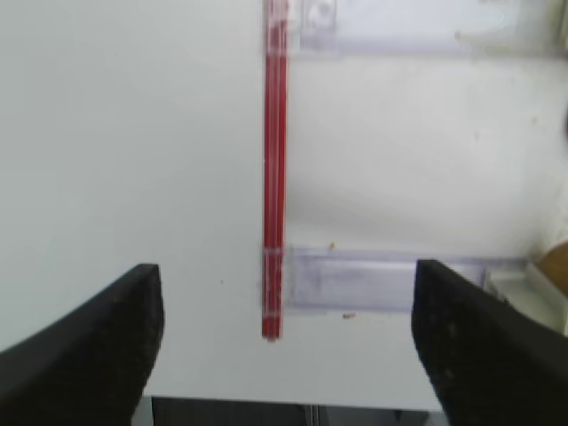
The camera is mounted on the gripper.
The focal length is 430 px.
Question: For my depth test, please say which of the point at 308,58 and the point at 351,321 is the farther object.
(A) the point at 351,321
(B) the point at 308,58
Answer: (A)

Question: What is the distance between the point at 527,92 and the point at 122,280, measured point to point?
(A) 200 mm
(B) 403 mm
(C) 813 mm
(D) 99 mm
Answer: (A)

Question: If I drew a straight line from the point at 43,145 to the point at 307,179, how long would it be?
(A) 138 mm
(B) 32 mm
(C) 287 mm
(D) 67 mm
Answer: (A)

Question: Determine whether the point at 122,280 is positioned farther from the camera than the point at 43,145.
(A) Yes
(B) No
Answer: (B)

Question: From where this photo was taken, how far away is the point at 527,92?
(A) 344 mm
(B) 210 mm
(C) 564 mm
(D) 128 mm
Answer: (B)

Question: What is the distance between the camera and the point at 224,223?
(A) 113 mm
(B) 164 mm
(C) 238 mm
(D) 77 mm
Answer: (C)

Question: Judging from the image, how far is the point at 224,223 from the point at 308,58?
(A) 140 mm
(B) 97 mm
Answer: (B)

